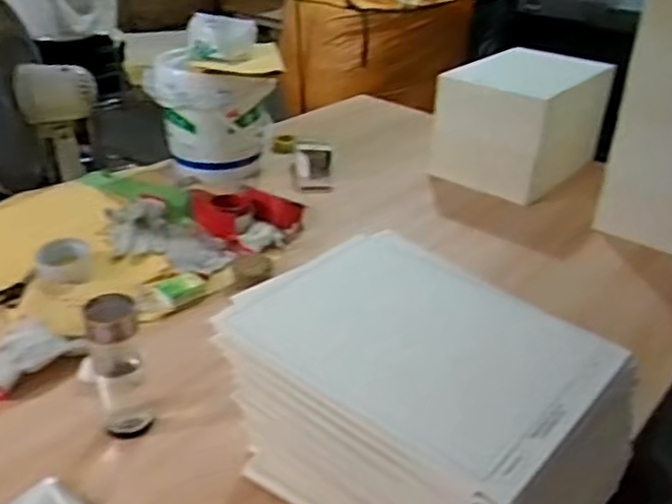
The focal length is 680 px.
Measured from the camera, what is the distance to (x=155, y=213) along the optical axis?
1.282 m

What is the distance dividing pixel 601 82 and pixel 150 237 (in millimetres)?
990

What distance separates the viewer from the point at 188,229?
126.4 cm

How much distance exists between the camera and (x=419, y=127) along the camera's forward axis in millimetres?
1586

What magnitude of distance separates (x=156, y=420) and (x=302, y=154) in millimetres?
788

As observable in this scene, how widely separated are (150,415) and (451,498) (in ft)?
1.525

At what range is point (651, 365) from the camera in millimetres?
1172

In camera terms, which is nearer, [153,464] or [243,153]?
[153,464]

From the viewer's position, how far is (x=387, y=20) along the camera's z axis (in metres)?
2.128

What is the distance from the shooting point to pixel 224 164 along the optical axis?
148.3 cm

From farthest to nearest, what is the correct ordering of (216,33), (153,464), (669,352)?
1. (216,33)
2. (669,352)
3. (153,464)

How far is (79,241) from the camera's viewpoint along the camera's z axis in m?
1.165

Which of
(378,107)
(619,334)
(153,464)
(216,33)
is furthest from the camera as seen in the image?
(378,107)

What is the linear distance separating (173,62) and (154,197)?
324 millimetres

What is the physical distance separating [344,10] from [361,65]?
0.183 m

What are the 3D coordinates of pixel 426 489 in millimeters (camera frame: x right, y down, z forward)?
(82, 214, 615)

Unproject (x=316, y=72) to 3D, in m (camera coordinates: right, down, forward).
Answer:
(-0.067, -0.619, 2.357)

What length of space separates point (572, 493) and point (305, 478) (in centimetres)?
28.4

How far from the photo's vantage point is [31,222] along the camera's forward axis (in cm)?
127.3

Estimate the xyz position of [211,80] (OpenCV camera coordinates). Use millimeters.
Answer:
(-244, -337, 1343)

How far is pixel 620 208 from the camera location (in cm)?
125.4

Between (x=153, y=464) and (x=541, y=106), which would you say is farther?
(x=541, y=106)

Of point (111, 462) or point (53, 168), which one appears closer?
point (111, 462)
